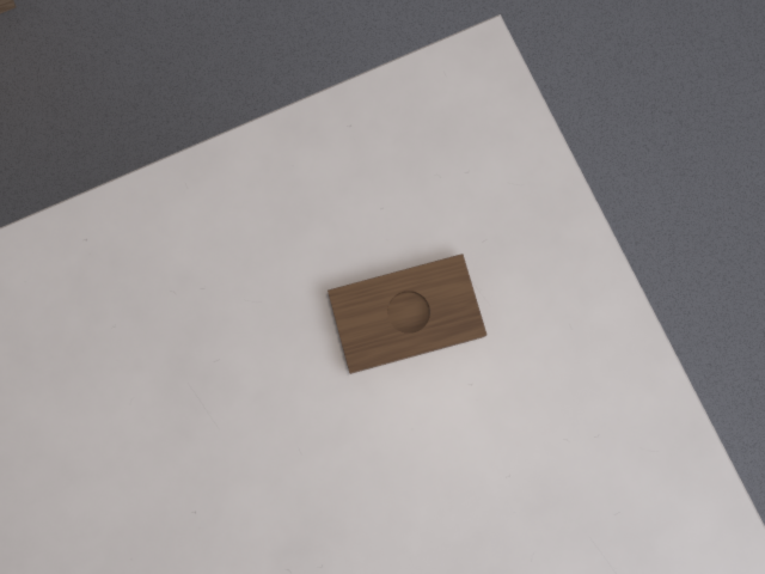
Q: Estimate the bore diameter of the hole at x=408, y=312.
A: Roughly 31 millimetres.
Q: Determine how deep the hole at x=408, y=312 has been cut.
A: Roughly 7 millimetres.
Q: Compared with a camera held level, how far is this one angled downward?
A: Roughly 80 degrees.
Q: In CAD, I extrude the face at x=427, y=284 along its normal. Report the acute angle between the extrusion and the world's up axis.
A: Roughly 0 degrees.
